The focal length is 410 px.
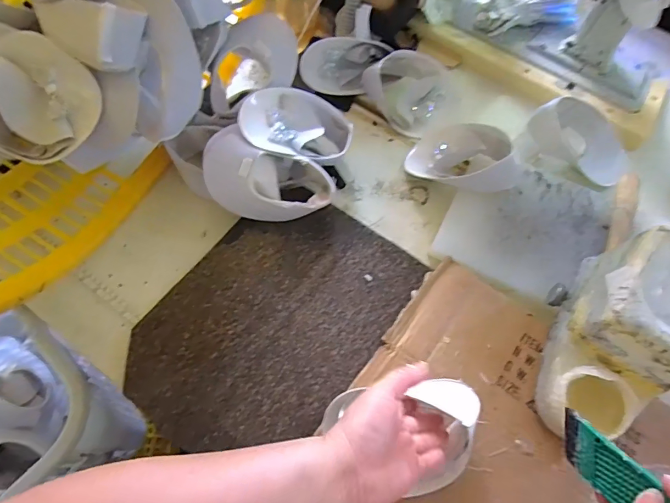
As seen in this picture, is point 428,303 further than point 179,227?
No

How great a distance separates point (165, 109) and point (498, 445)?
50.2 cm

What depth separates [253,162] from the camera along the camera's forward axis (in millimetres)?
523

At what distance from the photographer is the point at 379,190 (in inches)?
24.12

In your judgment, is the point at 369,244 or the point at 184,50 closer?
the point at 184,50

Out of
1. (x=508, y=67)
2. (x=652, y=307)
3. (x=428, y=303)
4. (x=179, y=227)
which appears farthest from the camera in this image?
(x=508, y=67)

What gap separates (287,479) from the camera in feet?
0.907

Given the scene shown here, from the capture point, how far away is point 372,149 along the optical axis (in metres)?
0.645

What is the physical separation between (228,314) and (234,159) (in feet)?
0.639

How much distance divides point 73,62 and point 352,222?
14.36 inches

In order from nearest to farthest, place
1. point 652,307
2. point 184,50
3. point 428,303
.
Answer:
point 652,307
point 184,50
point 428,303

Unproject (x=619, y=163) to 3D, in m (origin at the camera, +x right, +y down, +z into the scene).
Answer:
(0.437, -0.135, 0.633)

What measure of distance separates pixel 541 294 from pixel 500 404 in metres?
0.151

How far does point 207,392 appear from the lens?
467 millimetres

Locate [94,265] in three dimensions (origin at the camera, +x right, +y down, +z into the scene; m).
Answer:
(-0.317, 0.018, 0.543)

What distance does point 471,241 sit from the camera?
0.549 meters

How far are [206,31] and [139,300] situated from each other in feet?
1.177

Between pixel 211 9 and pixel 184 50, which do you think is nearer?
pixel 184 50

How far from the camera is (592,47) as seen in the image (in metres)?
0.707

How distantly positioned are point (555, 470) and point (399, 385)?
9.08 inches

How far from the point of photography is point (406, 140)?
0.657 meters

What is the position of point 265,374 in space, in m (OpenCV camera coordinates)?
(-0.080, 0.143, 0.477)

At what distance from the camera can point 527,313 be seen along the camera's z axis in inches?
19.98
